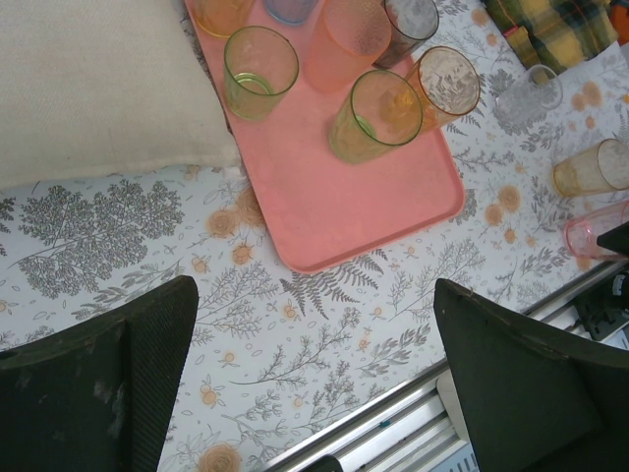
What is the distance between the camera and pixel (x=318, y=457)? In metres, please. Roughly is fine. Roughly 0.41 metres.
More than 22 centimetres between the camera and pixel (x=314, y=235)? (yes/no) yes
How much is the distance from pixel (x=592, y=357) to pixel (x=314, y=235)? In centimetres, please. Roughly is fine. About 38 centimetres, straight-line.
